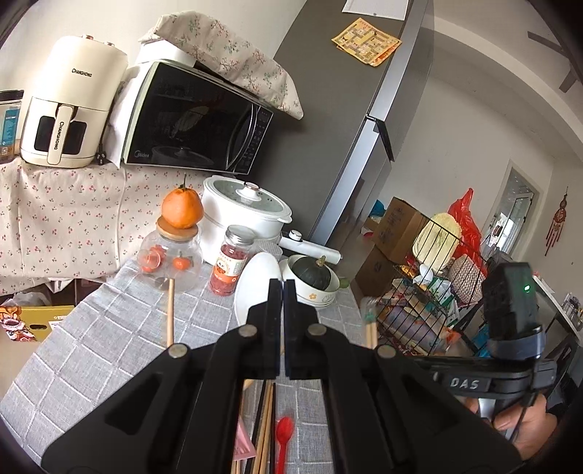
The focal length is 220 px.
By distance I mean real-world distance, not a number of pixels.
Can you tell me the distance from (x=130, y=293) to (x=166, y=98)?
1.346 ft

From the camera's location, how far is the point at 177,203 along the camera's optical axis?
349mm

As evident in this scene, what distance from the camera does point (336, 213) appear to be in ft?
2.64

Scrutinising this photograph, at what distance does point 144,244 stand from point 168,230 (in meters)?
0.08

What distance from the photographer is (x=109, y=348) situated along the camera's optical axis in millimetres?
219

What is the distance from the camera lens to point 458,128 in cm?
196.1

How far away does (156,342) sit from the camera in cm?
27.8

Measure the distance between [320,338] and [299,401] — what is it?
32.0 centimetres

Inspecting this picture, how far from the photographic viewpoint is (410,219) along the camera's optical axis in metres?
1.00

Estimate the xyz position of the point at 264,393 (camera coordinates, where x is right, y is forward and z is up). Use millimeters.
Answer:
(-26, 278, -254)

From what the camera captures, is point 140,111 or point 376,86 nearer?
point 140,111

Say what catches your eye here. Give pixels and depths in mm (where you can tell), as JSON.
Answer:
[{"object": "wooden stick", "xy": [170, 310]}, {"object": "green squash", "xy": [313, 281], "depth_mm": 495}, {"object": "wire rack", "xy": [430, 292]}, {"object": "white plate", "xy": [257, 288]}, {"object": "red spoon", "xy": [283, 441]}, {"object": "white pot", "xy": [244, 212], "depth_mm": 460}]

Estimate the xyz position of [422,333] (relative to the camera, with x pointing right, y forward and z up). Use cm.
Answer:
(40.9, 50.3, -30.0)

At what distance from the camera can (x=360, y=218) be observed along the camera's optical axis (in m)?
1.29

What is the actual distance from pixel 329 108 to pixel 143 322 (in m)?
0.88

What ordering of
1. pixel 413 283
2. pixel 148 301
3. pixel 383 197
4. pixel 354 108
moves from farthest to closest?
pixel 383 197
pixel 354 108
pixel 413 283
pixel 148 301

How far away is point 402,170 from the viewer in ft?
8.30

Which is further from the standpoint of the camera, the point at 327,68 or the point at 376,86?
the point at 327,68
